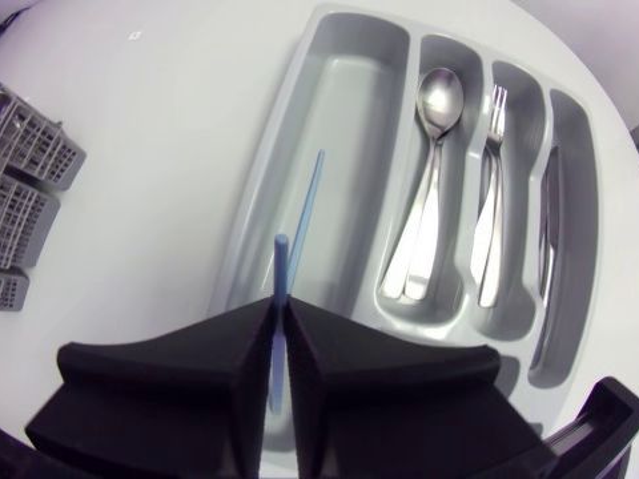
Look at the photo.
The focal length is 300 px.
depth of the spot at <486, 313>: 8.4 inches
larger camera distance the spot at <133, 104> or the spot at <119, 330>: the spot at <133, 104>
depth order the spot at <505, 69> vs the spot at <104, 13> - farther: the spot at <104, 13>
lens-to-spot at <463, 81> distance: 8.6 inches
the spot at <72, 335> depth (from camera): 8.3 inches
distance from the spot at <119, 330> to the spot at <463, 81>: 14.6 inches
